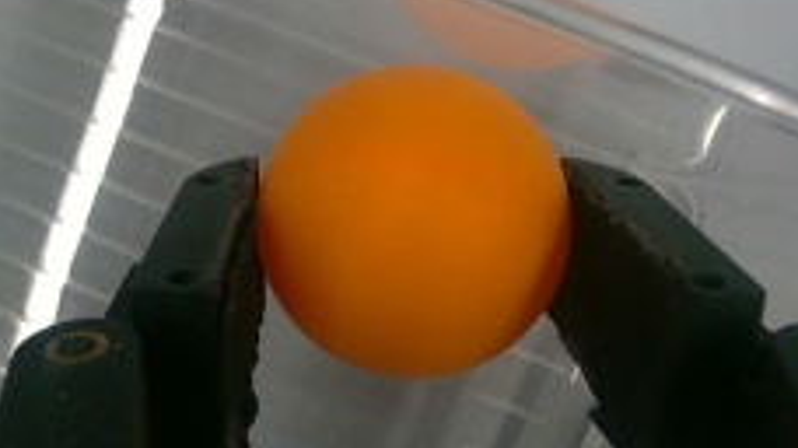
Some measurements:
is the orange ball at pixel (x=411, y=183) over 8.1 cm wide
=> Nope.
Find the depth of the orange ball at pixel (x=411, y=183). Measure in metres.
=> 0.077 m.
